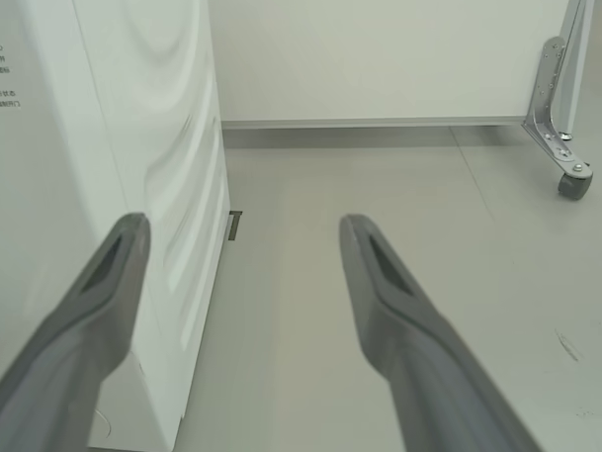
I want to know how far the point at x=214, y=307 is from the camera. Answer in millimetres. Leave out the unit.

737

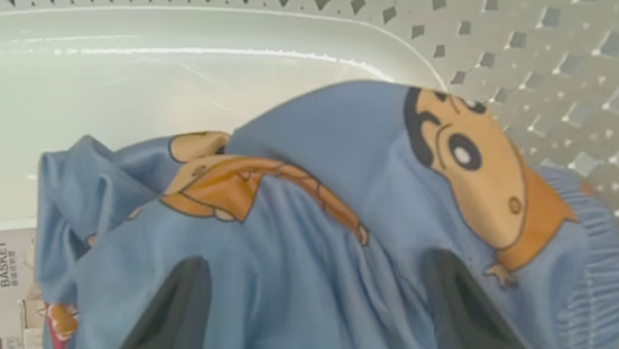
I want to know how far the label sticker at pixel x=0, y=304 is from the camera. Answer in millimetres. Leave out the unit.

173

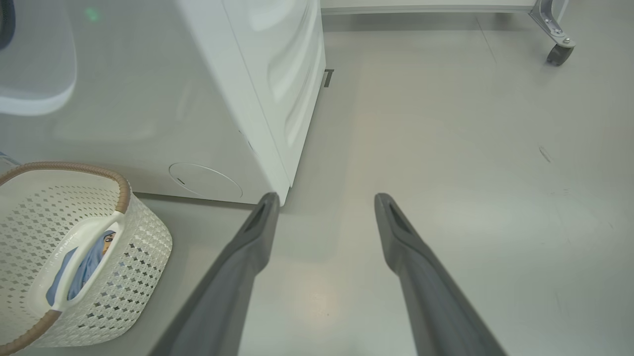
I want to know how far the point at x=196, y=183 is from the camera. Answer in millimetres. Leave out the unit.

397

